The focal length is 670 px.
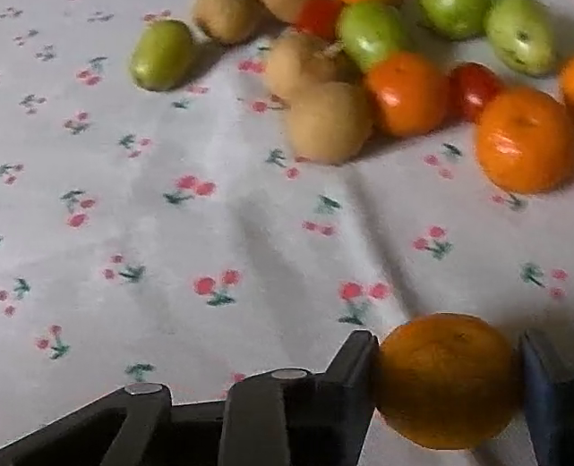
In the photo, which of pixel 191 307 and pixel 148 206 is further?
pixel 148 206

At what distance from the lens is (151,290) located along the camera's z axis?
0.211 m

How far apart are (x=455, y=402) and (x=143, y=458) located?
0.069 m

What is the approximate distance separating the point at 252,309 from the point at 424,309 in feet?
0.168

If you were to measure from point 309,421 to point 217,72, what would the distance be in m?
0.194

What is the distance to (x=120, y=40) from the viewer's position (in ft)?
0.981

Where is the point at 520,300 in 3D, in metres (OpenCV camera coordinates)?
(0.068, 0.021, 0.187)

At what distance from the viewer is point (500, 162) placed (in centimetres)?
19.9

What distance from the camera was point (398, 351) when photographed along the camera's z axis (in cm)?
13.7

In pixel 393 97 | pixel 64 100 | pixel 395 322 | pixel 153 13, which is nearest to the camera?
pixel 395 322

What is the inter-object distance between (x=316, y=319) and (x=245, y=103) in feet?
0.323

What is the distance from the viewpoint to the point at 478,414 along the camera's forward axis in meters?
0.129

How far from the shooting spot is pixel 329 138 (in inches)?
8.61

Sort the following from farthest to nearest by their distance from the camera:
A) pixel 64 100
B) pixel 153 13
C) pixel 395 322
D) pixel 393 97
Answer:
pixel 153 13 → pixel 64 100 → pixel 393 97 → pixel 395 322

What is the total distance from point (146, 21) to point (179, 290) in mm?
155

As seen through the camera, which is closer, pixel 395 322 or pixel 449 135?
pixel 395 322

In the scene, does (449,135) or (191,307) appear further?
(449,135)

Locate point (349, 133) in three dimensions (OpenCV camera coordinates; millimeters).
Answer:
(20, -33, 218)

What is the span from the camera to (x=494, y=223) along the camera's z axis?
8.12 inches

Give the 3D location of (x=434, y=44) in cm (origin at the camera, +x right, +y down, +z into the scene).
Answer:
(5.9, -7.8, 26.3)

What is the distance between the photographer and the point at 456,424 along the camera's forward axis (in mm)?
130

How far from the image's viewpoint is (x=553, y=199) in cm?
20.7

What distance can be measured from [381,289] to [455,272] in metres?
0.023
